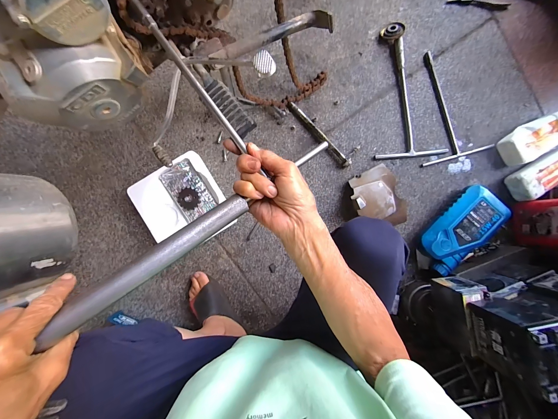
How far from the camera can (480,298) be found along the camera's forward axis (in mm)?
501

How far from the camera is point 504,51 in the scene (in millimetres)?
682

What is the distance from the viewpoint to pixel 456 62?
2.244ft

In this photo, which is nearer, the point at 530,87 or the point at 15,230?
the point at 15,230

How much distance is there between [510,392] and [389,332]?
713mm

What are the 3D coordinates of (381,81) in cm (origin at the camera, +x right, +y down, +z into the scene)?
(28.6, -35.6, 68.2)

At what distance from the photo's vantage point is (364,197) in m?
0.62

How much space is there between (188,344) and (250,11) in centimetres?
83.7

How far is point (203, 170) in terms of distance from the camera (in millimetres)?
647

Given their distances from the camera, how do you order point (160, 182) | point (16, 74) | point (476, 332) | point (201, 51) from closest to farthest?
1. point (16, 74)
2. point (201, 51)
3. point (476, 332)
4. point (160, 182)

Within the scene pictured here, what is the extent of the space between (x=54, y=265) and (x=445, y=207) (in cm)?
83.9

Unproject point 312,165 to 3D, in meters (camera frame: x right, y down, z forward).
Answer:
(0.093, -0.123, 0.674)

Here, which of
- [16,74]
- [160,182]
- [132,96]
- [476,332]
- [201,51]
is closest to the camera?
[16,74]

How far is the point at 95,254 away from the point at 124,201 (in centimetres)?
16.8

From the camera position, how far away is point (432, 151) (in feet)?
2.20

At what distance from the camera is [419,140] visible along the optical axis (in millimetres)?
679

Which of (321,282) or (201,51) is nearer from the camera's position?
(321,282)

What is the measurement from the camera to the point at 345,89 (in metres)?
0.68

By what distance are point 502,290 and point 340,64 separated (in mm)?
680

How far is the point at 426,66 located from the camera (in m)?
0.68

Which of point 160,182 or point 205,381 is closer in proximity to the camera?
point 205,381

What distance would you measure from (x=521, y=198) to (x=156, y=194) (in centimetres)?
96.2

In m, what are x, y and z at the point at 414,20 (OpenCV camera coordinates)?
(0.380, -0.531, 0.687)
